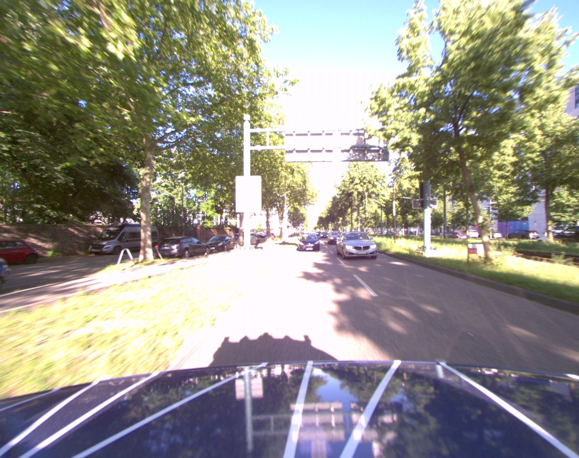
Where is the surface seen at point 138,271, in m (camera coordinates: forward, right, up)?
(11.28, -6.21, -1.76)

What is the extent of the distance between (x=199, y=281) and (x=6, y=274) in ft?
17.3

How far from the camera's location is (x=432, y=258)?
11974 millimetres

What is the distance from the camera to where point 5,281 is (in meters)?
7.74

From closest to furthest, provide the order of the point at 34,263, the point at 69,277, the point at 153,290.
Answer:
the point at 153,290
the point at 69,277
the point at 34,263

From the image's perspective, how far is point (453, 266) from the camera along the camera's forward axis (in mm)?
8754

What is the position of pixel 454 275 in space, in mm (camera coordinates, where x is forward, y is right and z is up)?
(7943, 5419, -1512)

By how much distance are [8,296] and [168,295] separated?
18.4 ft

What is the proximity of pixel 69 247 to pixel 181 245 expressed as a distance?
1220cm

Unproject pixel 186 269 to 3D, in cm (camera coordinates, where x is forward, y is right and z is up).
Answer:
(1089, -413, -166)

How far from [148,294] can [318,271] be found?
6062mm

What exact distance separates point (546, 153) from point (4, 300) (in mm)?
28030

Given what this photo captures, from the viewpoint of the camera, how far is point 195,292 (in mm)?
6791

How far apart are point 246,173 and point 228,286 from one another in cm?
765

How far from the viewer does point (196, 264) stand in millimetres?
12535

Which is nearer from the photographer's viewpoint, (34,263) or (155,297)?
(155,297)

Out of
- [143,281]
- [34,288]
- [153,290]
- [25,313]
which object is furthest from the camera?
[34,288]

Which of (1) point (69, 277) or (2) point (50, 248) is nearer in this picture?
(1) point (69, 277)

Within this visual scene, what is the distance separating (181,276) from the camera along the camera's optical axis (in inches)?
348

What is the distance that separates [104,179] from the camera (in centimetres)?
3197

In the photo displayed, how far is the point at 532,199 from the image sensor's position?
18873mm

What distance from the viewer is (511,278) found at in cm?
660

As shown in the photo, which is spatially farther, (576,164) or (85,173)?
(85,173)
